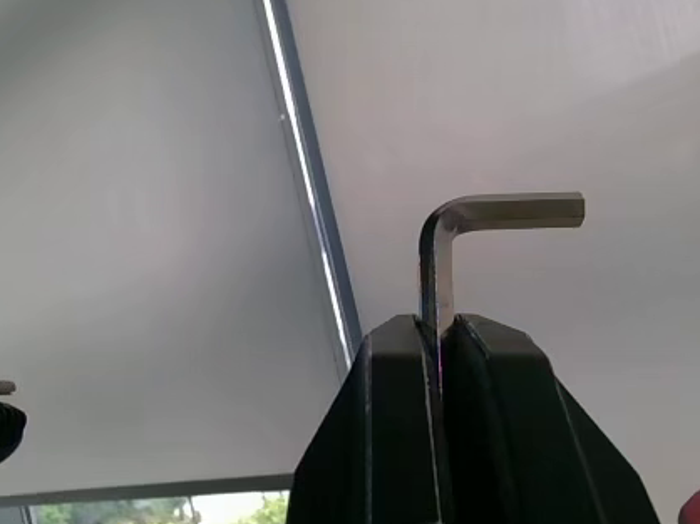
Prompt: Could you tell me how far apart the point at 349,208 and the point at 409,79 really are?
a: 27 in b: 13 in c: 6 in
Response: c

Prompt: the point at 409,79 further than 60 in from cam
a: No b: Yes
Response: a

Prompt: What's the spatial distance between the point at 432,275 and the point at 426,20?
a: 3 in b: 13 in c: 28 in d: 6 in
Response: c

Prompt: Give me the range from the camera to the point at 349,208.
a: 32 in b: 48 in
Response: a

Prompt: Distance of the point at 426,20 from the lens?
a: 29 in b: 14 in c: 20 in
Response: a

